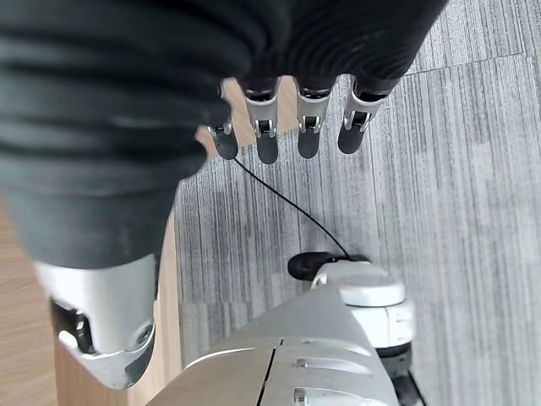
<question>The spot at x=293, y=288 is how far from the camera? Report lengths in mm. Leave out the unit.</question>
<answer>622</answer>
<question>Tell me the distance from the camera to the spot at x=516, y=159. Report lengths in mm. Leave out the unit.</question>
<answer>516</answer>
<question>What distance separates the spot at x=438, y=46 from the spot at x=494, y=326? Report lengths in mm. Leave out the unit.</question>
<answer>577</answer>
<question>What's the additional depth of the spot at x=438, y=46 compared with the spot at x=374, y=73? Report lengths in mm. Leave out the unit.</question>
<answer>473</answer>
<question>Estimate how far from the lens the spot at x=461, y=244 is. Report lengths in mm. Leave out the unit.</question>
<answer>534</answer>
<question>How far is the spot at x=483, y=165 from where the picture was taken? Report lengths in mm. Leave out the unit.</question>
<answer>532</answer>
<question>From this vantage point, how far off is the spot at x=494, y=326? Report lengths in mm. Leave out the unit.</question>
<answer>510</answer>
